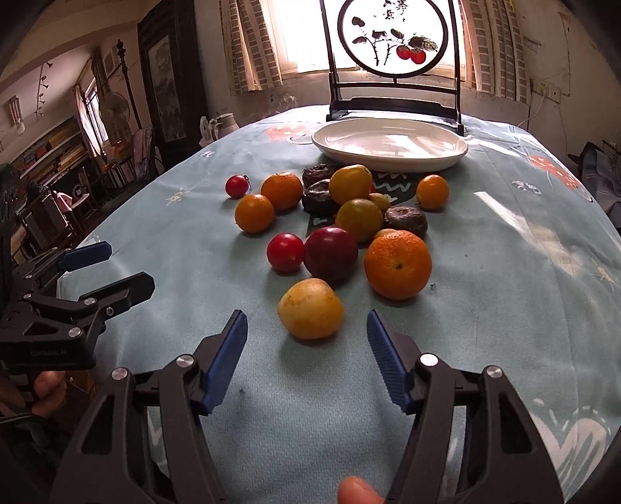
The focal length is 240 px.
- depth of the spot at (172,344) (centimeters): 13.7
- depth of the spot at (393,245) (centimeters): 14.0
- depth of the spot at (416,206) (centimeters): 23.6
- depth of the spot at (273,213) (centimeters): 22.9
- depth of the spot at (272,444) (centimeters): 8.7
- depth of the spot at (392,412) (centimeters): 9.3
